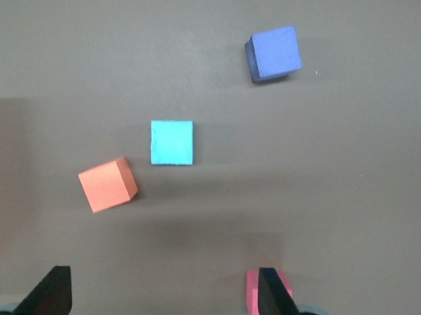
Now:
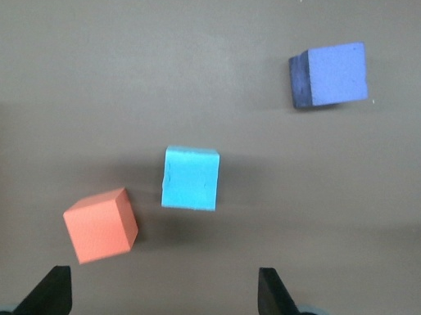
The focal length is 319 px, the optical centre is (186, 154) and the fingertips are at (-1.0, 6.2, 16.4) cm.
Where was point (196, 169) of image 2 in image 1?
[175, 133]
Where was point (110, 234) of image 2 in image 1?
[114, 188]
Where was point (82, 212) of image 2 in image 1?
[92, 172]
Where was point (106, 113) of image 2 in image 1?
[106, 99]
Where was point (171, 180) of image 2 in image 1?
[157, 144]
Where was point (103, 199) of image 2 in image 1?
[107, 162]
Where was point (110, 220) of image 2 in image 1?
[114, 177]
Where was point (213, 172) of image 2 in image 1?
[188, 135]
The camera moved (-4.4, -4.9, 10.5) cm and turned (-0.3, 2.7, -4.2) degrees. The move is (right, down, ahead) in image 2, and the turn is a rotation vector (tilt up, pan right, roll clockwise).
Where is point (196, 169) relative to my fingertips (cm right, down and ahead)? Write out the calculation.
Match in image 1: (175, 133)
Lens distortion: small
Without the rotation = (175, 133) rotated by (0.3, -2.7, 4.2) degrees = (162, 130)
Shift in y = 130 - 169 = -39 px
Pixels from centre = 130 - 154 = -24 px
Depth = (focal length × move down - pixels from centre × move ahead) / shift = (319 × (-4.9) - (-24) × 10.5) / (-39) = (-1563.1 - (-252)) / (-39) = -1311.1 / (-39) = 33.6 cm
Right of the camera = (x - centre x) × depth / focal length = (196 - 186) × 33.6 / 319 = 1.1 cm
Down from the camera = (y - centre y) × depth / focal length = (169 - 154) × 33.6 / 319 = 1.6 cm
Offset = (right, down, depth) - fingertips = (1.1, 1.6, 33.6) - (-1.0, 6.2, 16.4) = (2.1, -4.6, 17.2) cm
Between the fingers? no
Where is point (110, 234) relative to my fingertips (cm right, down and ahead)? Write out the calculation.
Match in image 1: (114, 188)
Lens distortion: small
Without the rotation = (114, 188) rotated by (0.3, -2.7, 4.2) degrees = (96, 181)
Shift in y = 181 - 234 = -53 px
Pixels from centre = 181 - 154 = 27 px
Depth = (focal length × move down - pixels from centre × move ahead) / shift = (319 × (-4.9) - 27 × 10.5) / (-53) = (-1563.1 - 283.5) / (-53) = -1846.6 / (-53) = 34.8 cm
Right of the camera = (x - centre x) × depth / focal length = (110 - 186) × 34.8 / 319 = -8.3 cm
Down from the camera = (y - centre y) × depth / focal length = (234 - 154) × 34.8 / 319 = 8.7 cm
Offset = (right, down, depth) - fingertips = (-8.3, 8.7, 34.8) - (-1.0, 6.2, 16.4) = (-7.3, 2.5, 18.4) cm
Between the fingers? no
